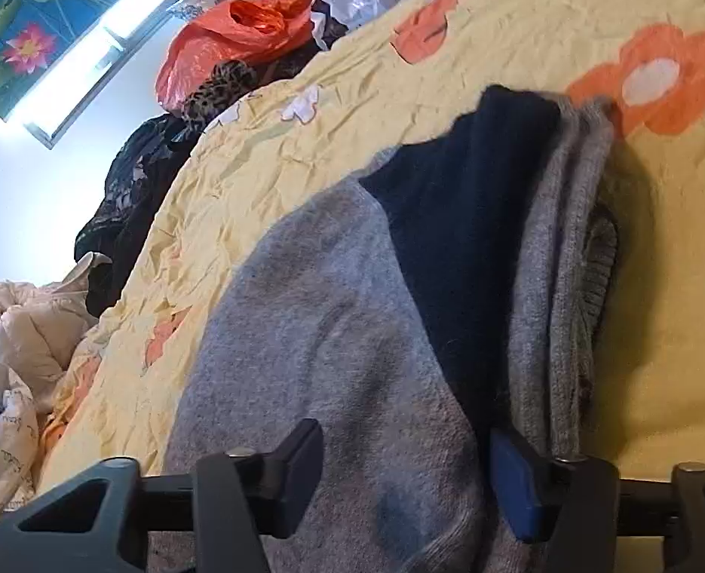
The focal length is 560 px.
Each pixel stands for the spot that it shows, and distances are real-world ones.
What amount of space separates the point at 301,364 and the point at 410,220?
0.06 m

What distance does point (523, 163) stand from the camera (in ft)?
0.51

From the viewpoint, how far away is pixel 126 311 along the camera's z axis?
743 millimetres

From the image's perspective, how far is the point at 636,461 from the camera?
13.5cm

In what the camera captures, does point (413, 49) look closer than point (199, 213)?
Yes

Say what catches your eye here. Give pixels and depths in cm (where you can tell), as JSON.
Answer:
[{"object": "window", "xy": [111, 44]}, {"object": "garment", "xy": [338, 323], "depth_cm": 18.9}]

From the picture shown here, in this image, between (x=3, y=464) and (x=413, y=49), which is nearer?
(x=413, y=49)

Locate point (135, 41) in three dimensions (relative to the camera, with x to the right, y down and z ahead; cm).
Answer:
(-97.1, -107.0, 217.4)

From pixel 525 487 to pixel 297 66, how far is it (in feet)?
3.20

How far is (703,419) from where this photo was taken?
12.6 cm

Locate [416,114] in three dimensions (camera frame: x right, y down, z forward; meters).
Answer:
(0.046, -0.127, 0.399)

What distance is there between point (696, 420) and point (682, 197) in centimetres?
8.8

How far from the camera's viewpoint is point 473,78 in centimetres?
36.6

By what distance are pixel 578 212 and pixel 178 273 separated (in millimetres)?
506

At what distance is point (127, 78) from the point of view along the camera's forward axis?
2163mm

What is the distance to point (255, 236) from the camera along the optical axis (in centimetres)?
46.5

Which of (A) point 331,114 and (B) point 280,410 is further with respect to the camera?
(A) point 331,114

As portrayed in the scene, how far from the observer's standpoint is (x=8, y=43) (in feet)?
6.07
